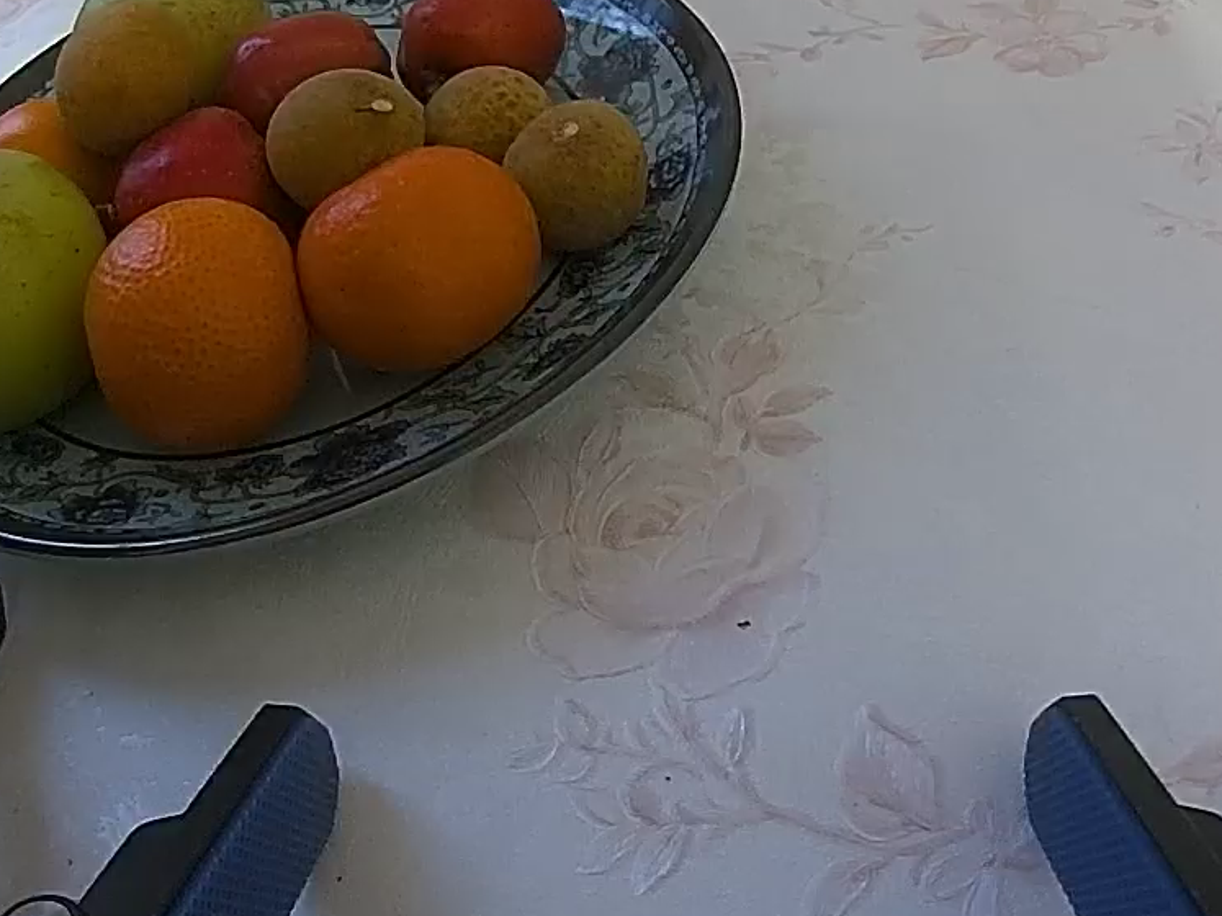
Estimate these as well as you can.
If the orange near 422,255 were moved slightly rightward in the frame, would it get farther from the red apple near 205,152 in the image?
=> yes
If the image were flipped horizontally, which would be further left, the orange near 422,255 or the red apple?
=> the orange
